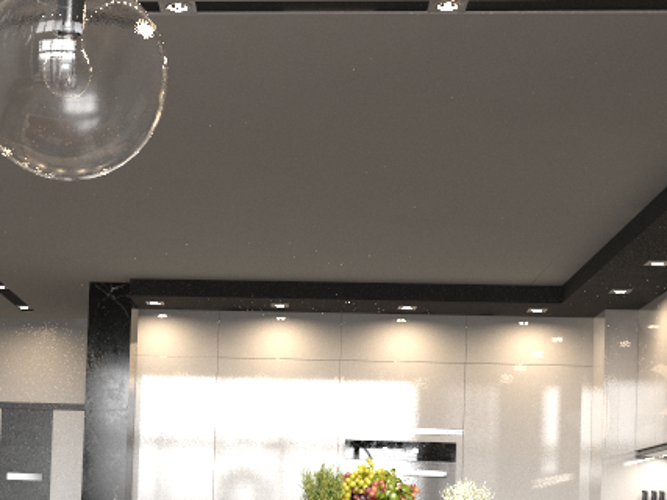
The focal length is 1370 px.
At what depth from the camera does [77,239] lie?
272 inches

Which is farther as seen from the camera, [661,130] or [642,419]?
[642,419]

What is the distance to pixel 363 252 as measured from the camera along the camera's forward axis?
713 centimetres

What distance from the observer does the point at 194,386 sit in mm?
8246

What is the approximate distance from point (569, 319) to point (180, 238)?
2680mm

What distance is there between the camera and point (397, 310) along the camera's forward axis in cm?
823

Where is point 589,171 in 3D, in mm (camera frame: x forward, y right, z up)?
(5603, 980, 287)

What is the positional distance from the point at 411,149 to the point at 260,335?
3211 mm

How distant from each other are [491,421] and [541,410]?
30 centimetres

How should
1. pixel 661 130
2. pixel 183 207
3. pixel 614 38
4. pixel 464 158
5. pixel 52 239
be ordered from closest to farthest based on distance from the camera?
pixel 614 38
pixel 661 130
pixel 464 158
pixel 183 207
pixel 52 239

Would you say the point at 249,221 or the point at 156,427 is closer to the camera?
the point at 249,221

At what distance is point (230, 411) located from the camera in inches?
324

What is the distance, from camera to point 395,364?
8299mm

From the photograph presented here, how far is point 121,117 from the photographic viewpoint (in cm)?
159

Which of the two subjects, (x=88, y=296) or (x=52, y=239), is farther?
(x=88, y=296)

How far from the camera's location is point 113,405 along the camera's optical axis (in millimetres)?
7879

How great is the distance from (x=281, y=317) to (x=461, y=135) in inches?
134

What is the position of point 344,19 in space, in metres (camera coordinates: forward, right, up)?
(4.05, 0.02, 0.64)

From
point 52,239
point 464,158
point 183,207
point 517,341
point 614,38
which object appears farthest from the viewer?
point 517,341

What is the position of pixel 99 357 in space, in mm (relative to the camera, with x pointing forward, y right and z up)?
(7931, -1363, -612)

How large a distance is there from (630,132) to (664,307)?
2.62 metres

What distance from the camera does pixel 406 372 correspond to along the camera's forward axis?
27.2ft

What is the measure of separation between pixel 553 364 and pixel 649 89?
386cm
